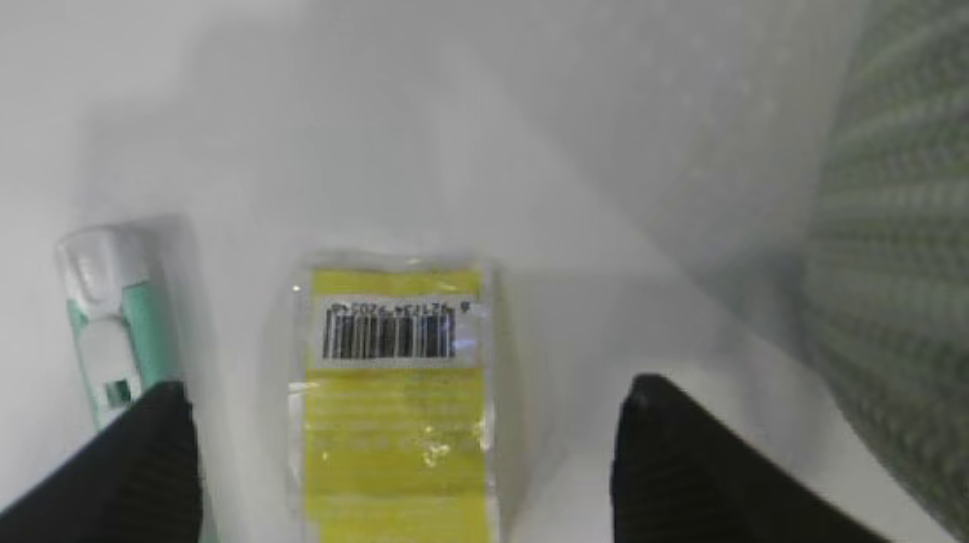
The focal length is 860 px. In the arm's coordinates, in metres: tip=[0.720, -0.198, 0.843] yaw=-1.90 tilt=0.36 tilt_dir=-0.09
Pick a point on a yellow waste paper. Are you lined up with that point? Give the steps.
Yellow waste paper: at (396, 487)
Spot straight below the gripper: (414, 342)
Error right in the picture ≈ -0.003 m
Error up in the picture ≈ -0.024 m
Picture right, in the arm's axes = (cos(yaw), sin(yaw)) = (cos(-1.90), sin(-1.90)) = (-0.323, -0.946)
Picture up, in the arm's axes = (-sin(yaw), cos(yaw)) = (0.946, -0.323)
Move = error right * picture right + error up * picture up = -0.003 * (-0.323, -0.946) + (-0.024) * (0.946, -0.323) = (-0.022, 0.011) m
New position = tip + move = (0.720, -0.198) + (-0.022, 0.011) = (0.698, -0.187) m
Distance to move = sqrt((-0.022)^2 + 0.011^2) = 0.025 m
Lined up (within 0.02 m)? 0.025 >= 0.02, so no
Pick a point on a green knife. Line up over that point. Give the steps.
Green knife: at (124, 344)
Spot straight below the gripper: (414, 342)
Error right in the picture ≈ -0.054 m
Error up in the picture ≈ 0.001 m
Picture right, in the arm's axes = (cos(yaw), sin(yaw)) = (cos(-1.90), sin(-1.90)) = (-0.323, -0.946)
Picture up, in the arm's axes = (-sin(yaw), cos(yaw)) = (0.946, -0.323)
Move = error right * picture right + error up * picture up = -0.054 * (-0.323, -0.946) + 0.001 * (0.946, -0.323) = (0.018, 0.051) m
New position = tip + move = (0.720, -0.198) + (0.018, 0.051) = (0.738, -0.147) m
Distance to move = sqrt(0.018^2 + 0.051^2) = 0.054 m
Lined up to begin with (within 0.02 m)? 0.054 >= 0.02, so no
